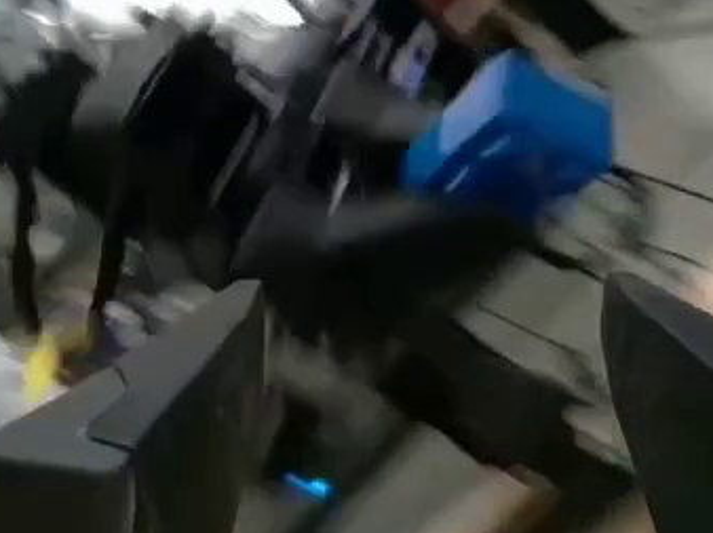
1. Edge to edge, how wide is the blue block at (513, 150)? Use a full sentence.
The real-world width of the blue block at (513, 150) is close to 4.8 centimeters.
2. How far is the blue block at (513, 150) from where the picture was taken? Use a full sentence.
Measured from the camera, the blue block at (513, 150) is 17.7 centimeters away.
